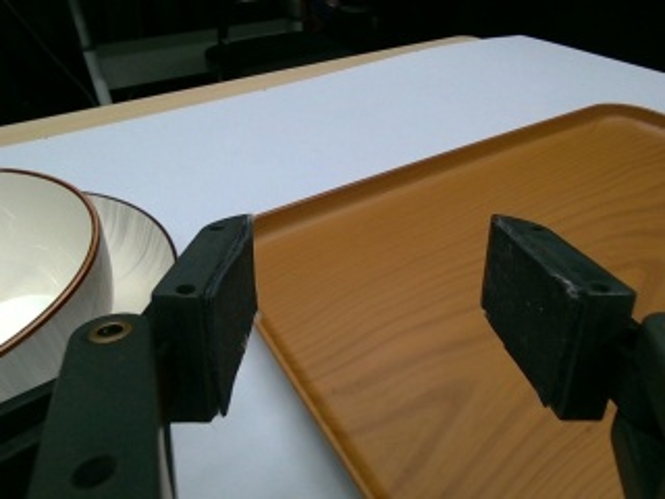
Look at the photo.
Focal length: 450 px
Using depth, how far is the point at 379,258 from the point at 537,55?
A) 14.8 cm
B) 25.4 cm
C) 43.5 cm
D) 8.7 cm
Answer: C
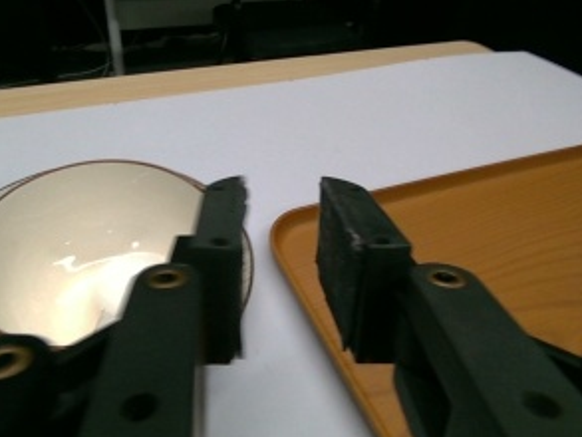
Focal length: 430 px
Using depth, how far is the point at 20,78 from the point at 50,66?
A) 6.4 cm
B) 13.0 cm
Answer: B
